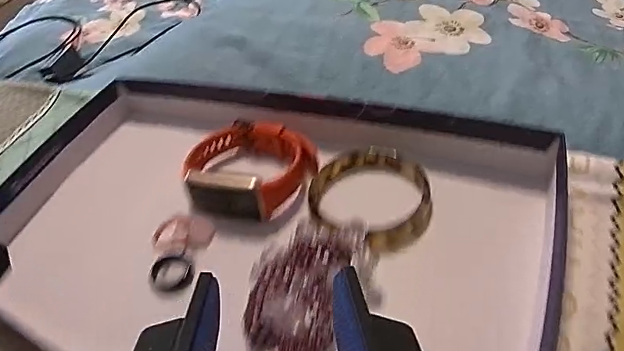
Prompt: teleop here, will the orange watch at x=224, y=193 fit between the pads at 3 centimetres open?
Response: No.

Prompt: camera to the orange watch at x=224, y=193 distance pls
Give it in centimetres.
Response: Roughly 24.0 centimetres.

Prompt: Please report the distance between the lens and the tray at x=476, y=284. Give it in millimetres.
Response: Roughly 194 millimetres.

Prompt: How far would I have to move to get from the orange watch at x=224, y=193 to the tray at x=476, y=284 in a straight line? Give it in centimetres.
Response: Roughly 12.9 centimetres.

